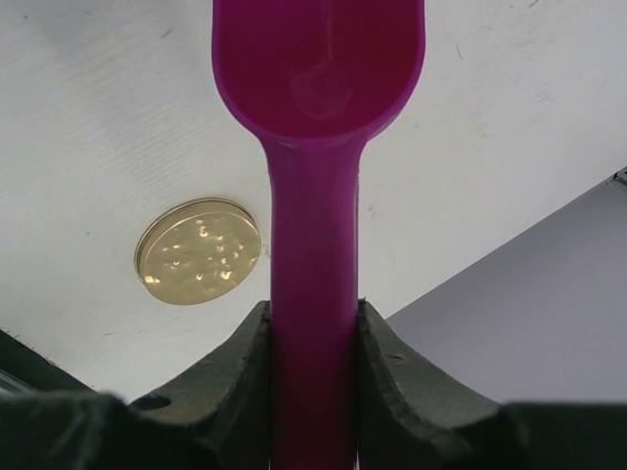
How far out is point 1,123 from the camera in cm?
22.4

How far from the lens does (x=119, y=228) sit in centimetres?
29.1

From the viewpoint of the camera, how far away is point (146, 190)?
28.4cm

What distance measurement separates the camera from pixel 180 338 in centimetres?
38.5

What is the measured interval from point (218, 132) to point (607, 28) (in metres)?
0.348

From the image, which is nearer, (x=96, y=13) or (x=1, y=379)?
(x=96, y=13)

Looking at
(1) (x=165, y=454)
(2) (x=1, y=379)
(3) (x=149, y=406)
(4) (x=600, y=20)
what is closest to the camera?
(1) (x=165, y=454)

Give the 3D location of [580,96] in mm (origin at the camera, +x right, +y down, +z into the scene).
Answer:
(252, -131, 448)

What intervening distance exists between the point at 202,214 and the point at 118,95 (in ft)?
0.304

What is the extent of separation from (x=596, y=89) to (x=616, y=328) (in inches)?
10.93

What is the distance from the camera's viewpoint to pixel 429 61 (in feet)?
1.079

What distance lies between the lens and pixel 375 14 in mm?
120

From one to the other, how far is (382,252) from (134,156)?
10.09 inches

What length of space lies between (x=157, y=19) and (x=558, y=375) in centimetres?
52.8

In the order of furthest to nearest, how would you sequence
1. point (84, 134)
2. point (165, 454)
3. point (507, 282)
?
point (507, 282) > point (84, 134) > point (165, 454)

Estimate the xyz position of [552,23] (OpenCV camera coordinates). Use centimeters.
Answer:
(18.4, -16.2, 36.6)

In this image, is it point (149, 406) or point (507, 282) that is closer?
point (149, 406)

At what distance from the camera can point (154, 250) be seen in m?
0.310

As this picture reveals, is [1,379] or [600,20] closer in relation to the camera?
[1,379]

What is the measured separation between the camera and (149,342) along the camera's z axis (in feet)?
1.210

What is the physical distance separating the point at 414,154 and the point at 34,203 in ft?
0.880

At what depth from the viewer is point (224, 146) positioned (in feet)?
0.957

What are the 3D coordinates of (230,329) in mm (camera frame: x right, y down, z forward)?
(-71, 82, 410)
